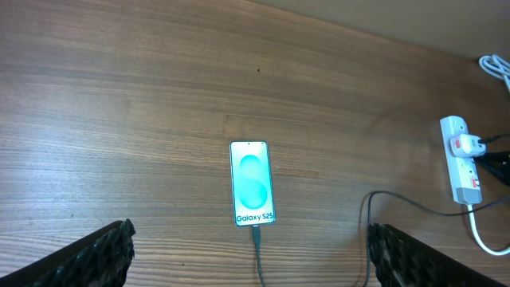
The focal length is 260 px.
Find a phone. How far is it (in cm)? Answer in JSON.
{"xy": [252, 186], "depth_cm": 45.0}
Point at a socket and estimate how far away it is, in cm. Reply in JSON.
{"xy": [466, 191], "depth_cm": 55.9}
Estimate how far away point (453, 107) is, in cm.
65.9
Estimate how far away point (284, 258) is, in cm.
43.4
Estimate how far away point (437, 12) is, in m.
0.59
